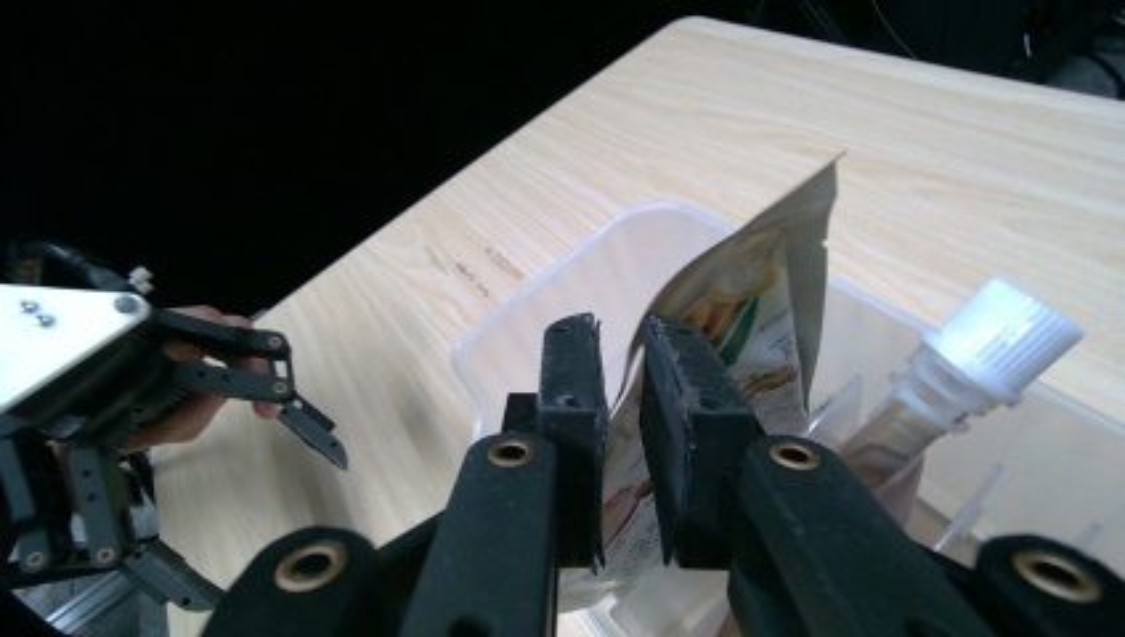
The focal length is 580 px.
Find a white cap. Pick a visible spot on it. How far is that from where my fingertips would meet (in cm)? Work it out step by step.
Where the fingertips would meet: at (607, 352), depth: about 11.2 cm
White cap: at (1006, 335), depth: about 10.4 cm
Ahead = object depth - fingertip depth = 10.4 - 11.2 = -0.8 cm
Right of the fingertips: about 7.2 cm
Down from the fingertips: about -0.3 cm
Total distance = sqrt(ahead^2 + right^2 + down^2) = sqrt((-0.8)^2 + 7.2^2 + (-0.3)^2) = 7.3 cm
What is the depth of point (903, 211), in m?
0.33
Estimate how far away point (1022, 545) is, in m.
0.06
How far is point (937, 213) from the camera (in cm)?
32.1
